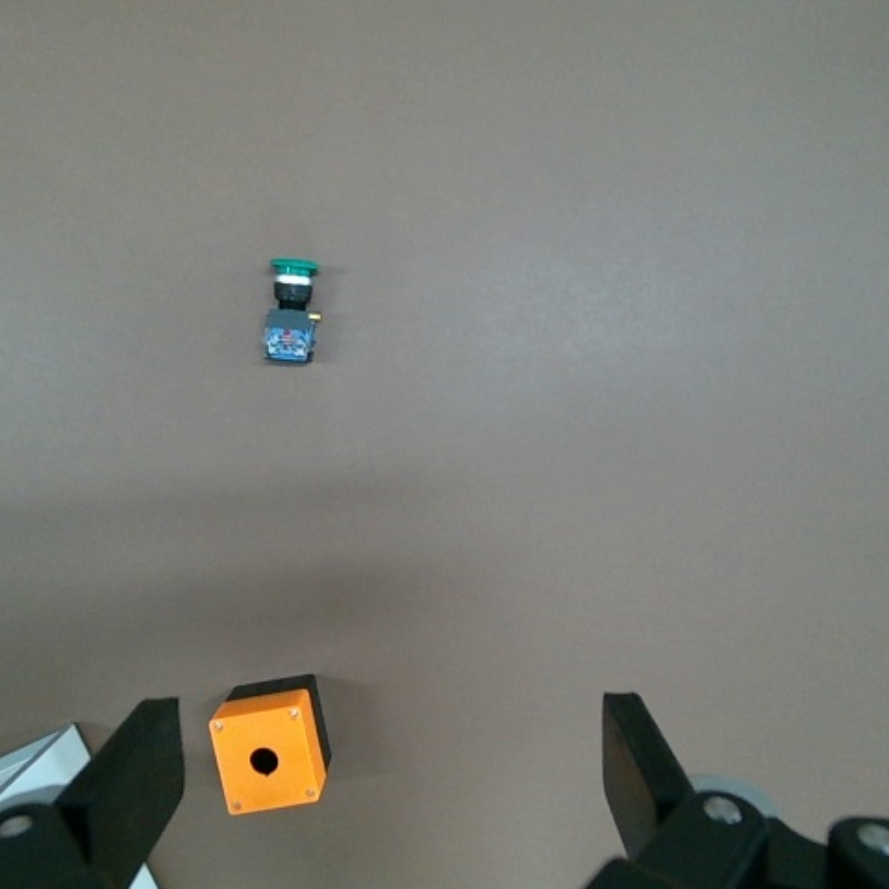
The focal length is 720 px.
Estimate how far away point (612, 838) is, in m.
0.62
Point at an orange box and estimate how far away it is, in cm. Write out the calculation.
Pixel: (269, 732)
Endpoints: (259, 682), (281, 806)
Apparent size = sqrt((281 - 259)^2 + (806 - 682)^2) = 126 px
Real size ≈ 9.8 cm
Depth = focal length * real size / apparent size = 720 * 9.8 / 126 = 56.0 cm
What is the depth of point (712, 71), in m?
0.55
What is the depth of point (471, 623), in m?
0.60
